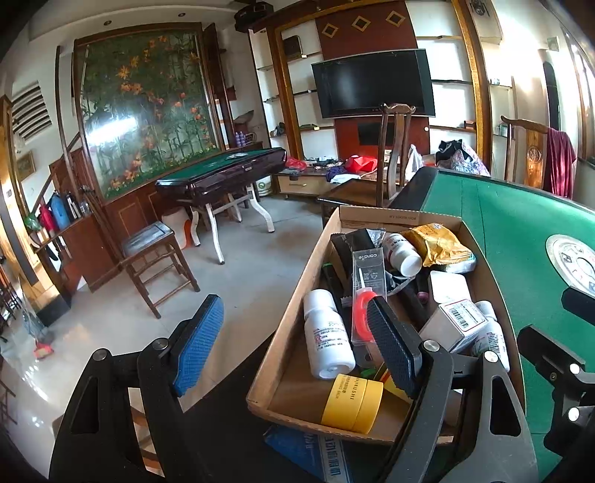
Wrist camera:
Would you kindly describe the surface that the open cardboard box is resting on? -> The box is resting on a table with a green top and a dark edge.
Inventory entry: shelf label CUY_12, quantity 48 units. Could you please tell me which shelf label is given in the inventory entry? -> The shelf label given in the entry is CUY_12.
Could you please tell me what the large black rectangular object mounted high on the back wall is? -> A flat-screen television
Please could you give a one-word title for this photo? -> Clutter
Is it the point at (426,85) or the spot @ (327,171) that's farther from the camera? -> The spot @ (327,171)
